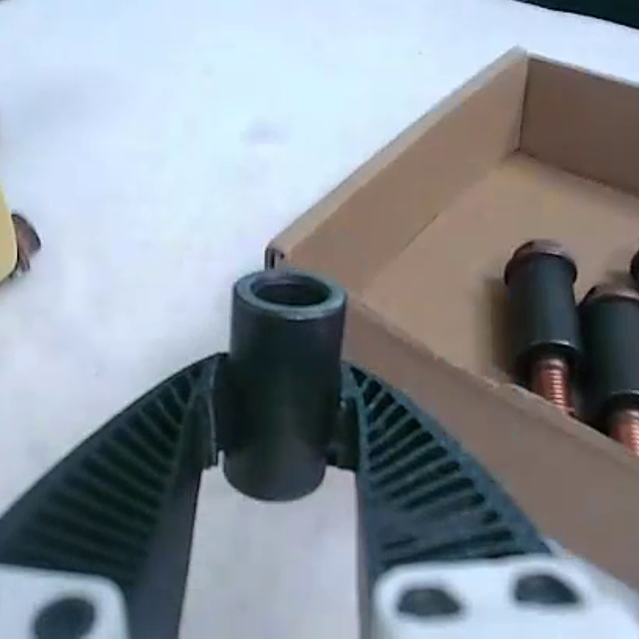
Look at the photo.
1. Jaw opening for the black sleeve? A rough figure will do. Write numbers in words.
two centimetres
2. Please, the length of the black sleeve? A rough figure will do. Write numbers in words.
four centimetres
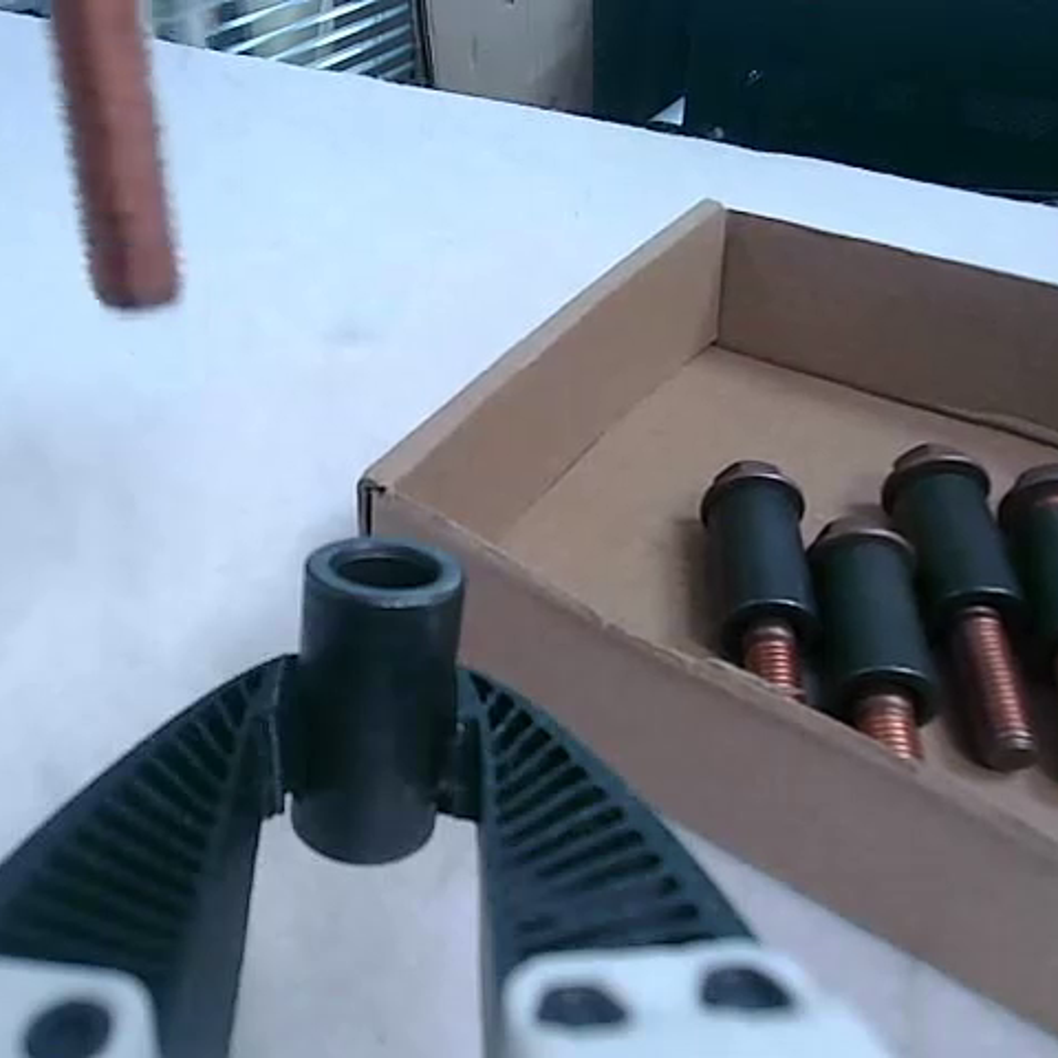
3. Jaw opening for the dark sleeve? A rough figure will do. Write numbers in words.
two centimetres
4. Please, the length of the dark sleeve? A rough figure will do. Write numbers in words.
four centimetres
